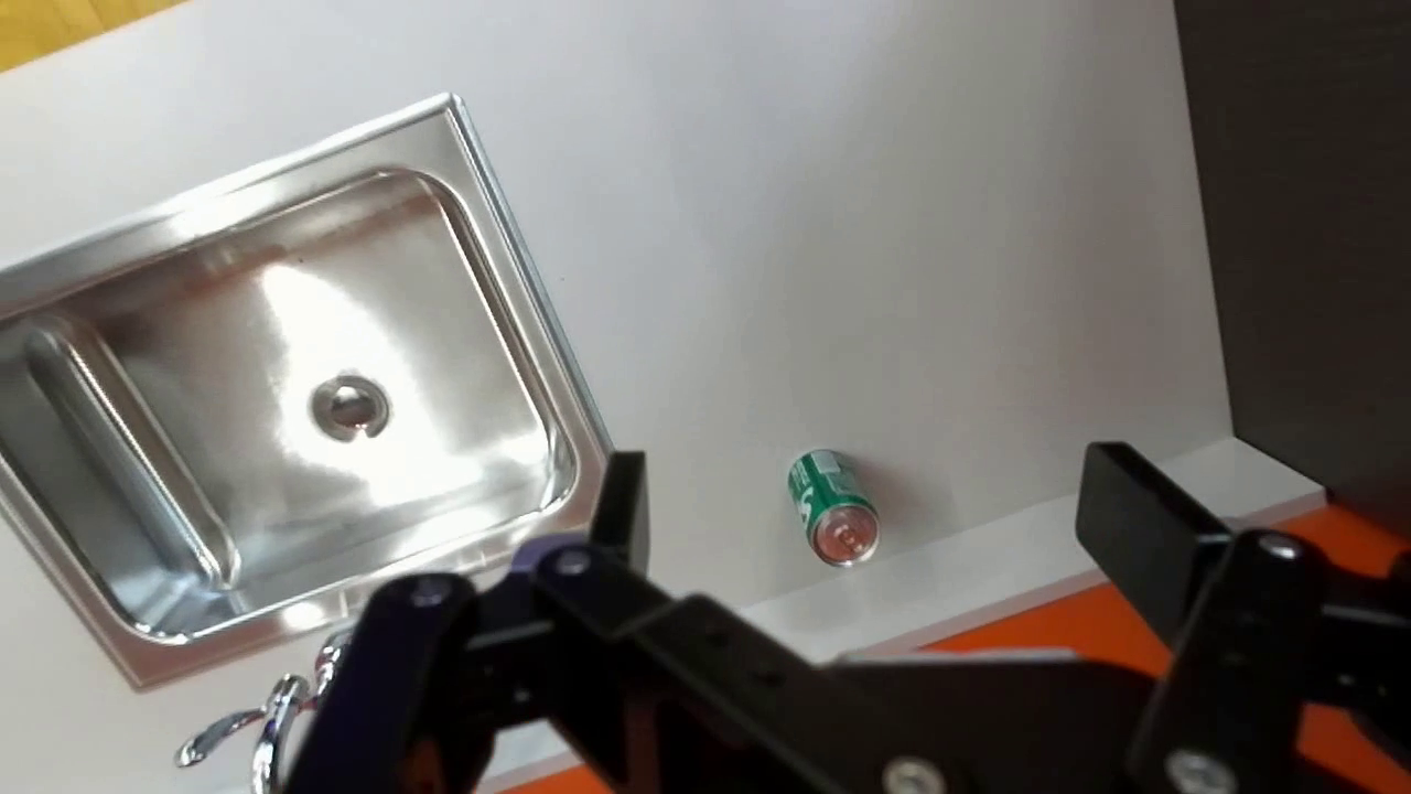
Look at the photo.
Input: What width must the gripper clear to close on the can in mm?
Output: 51
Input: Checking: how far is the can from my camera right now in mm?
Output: 607
